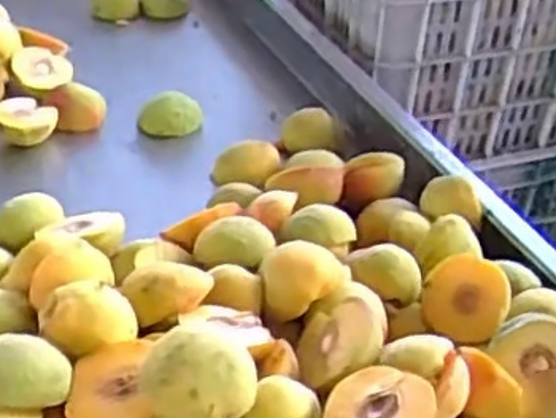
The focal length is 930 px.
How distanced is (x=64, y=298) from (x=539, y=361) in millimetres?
311

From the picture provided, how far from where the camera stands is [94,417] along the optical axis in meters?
0.52

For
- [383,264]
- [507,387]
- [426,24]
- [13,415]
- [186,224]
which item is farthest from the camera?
[426,24]

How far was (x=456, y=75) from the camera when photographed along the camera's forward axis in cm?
112.8

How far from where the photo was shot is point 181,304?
1.968ft

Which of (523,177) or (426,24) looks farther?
(523,177)

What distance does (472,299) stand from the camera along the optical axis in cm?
65.7

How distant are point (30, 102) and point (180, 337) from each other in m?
0.47

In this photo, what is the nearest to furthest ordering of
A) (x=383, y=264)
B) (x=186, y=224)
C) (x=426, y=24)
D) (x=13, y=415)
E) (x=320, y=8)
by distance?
(x=13, y=415)
(x=383, y=264)
(x=186, y=224)
(x=426, y=24)
(x=320, y=8)

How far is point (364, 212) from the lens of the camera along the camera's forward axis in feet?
2.73

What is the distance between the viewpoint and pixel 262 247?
67.5 centimetres

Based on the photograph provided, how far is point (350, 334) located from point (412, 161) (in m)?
0.32

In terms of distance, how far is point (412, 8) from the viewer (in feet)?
3.38

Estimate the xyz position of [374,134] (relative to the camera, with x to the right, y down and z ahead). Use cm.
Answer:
(9.5, -7.4, 92.0)

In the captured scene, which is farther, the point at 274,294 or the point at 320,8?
the point at 320,8

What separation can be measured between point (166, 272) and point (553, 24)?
0.73m

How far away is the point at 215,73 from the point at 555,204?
0.58 metres

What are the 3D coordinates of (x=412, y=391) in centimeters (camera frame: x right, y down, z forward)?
(7.7, 10.4, 52.7)

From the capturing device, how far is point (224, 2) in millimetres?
1249

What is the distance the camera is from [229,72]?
1121mm

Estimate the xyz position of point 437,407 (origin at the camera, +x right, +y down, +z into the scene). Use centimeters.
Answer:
(9.1, 11.3, 52.7)

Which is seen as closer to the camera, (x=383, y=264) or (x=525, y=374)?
(x=525, y=374)

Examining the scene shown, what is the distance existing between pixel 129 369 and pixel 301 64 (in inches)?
22.27
